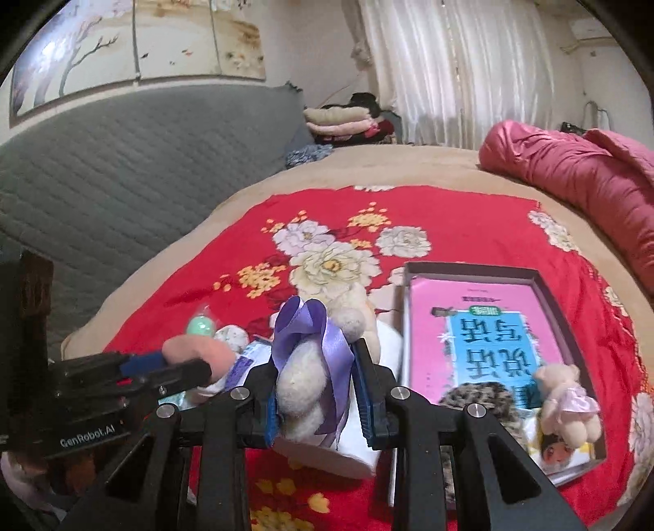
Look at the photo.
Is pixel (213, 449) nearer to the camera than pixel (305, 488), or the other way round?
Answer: Pixel (213, 449), I think.
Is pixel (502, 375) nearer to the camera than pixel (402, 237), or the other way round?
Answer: Pixel (502, 375), I think.
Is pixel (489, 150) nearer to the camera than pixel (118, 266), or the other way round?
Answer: Pixel (118, 266), I think.
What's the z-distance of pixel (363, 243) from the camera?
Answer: Around 48.9 centimetres.
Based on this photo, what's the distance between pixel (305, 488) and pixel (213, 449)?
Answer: Straight line: 17.7 centimetres.
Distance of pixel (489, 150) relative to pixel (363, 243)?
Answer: They're about 88.9 centimetres apart.
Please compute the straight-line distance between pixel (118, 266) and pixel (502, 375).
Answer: Around 84.0 centimetres.
